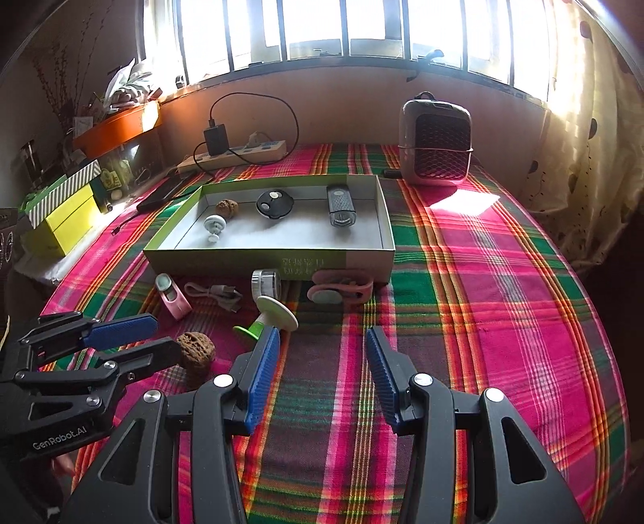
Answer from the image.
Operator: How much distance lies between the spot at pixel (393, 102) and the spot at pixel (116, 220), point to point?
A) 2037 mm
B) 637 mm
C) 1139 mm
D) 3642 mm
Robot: B
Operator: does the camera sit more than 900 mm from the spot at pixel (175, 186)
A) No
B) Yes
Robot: A
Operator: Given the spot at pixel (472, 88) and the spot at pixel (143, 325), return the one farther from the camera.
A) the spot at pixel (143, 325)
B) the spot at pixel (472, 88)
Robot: B
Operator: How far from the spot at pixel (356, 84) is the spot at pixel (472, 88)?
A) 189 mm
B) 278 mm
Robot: B
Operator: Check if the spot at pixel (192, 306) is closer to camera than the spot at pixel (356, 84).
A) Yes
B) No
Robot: A
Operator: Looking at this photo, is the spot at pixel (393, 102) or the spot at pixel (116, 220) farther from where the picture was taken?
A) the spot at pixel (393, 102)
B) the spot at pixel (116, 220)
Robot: A
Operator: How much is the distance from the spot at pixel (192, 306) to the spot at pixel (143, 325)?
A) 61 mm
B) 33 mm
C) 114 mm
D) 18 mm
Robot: A
